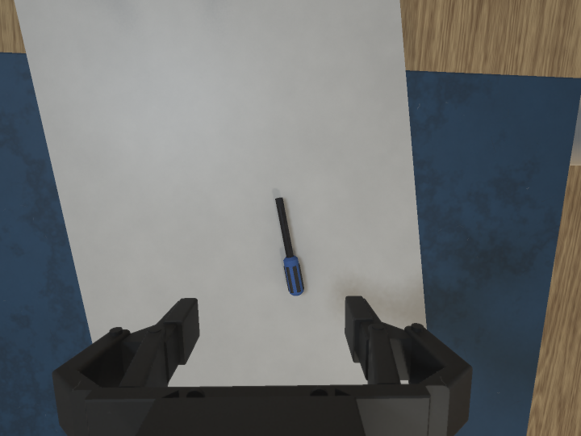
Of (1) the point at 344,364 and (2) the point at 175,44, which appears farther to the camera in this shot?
(1) the point at 344,364

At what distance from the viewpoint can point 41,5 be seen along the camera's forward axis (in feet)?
1.265

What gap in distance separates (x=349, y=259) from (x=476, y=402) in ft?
0.802

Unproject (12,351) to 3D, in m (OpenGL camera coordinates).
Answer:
(-0.345, -0.166, -0.446)

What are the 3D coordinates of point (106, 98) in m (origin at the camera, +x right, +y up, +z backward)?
(-0.205, 0.132, -0.399)

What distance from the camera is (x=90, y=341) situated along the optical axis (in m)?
0.443

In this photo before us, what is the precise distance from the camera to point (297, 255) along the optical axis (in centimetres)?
42.3

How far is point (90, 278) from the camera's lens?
1.413 feet

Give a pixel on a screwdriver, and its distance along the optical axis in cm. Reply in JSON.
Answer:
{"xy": [290, 258], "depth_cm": 40.8}

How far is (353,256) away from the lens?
0.422 meters

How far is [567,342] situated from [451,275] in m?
1.085

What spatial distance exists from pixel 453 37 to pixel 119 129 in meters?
1.008

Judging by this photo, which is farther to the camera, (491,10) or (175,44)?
(491,10)

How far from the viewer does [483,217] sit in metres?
0.414

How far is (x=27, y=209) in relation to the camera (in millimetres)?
419

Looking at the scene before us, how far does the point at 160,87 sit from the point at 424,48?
0.904 meters

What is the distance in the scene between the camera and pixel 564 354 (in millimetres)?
1176
